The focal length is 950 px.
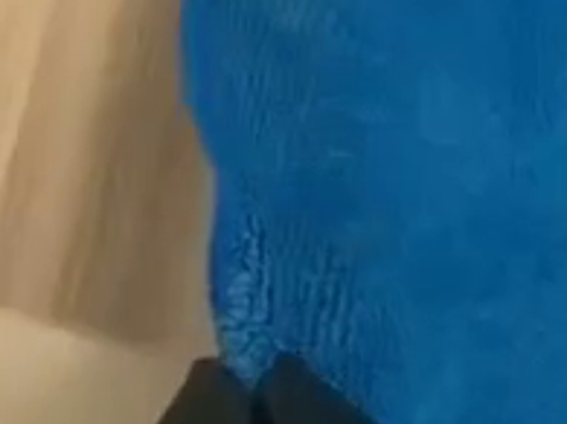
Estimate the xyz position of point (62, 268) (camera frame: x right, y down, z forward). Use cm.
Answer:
(-3.1, 0.8, 12.7)

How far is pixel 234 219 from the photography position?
131mm

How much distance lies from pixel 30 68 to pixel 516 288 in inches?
2.99

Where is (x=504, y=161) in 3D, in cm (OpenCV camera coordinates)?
(3.1, -0.7, 14.2)

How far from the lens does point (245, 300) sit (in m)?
0.13

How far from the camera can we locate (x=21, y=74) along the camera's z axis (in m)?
0.13

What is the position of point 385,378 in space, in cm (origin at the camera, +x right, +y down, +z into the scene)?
(1.4, 2.3, 13.4)

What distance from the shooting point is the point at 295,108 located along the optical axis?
0.438 feet

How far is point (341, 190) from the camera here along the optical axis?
135 mm

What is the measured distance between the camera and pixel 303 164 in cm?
13.3

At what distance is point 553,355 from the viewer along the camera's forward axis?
142mm

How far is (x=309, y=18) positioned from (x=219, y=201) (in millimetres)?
29

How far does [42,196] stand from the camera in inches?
5.04

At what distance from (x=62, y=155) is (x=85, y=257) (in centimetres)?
1.5

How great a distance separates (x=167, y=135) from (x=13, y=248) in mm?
27

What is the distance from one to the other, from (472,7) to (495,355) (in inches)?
1.97

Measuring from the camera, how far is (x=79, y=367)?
0.414 ft

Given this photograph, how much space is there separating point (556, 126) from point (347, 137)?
0.03 m
